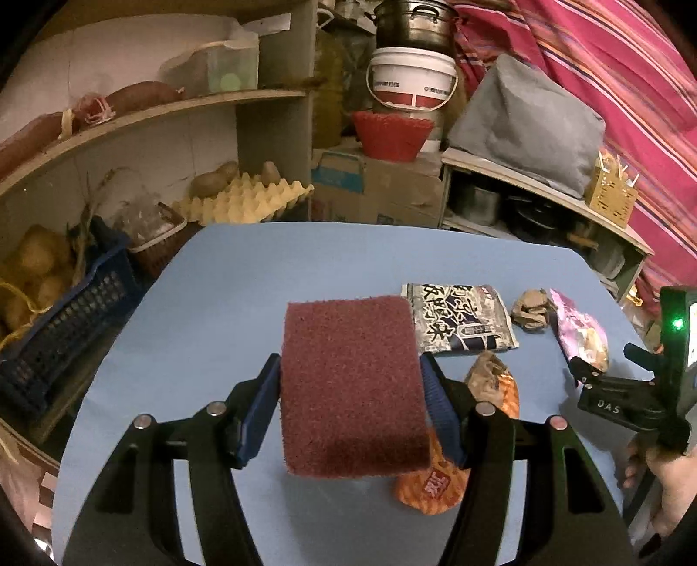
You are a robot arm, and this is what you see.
* **which farther the surface at (574, 326) vs the surface at (349, 368):** The surface at (574, 326).
* **depth at the surface at (285, 156):** 668 mm.
* **the surface at (299, 430) distance from viewpoint:** 92 mm.
* **the surface at (439, 88) behind the surface at (366, 330) (depth):** 547 mm.
* **the surface at (536, 294) depth from viewpoint:** 237 mm.
* **distance the surface at (366, 330) to the surface at (349, 368):** 19 mm.
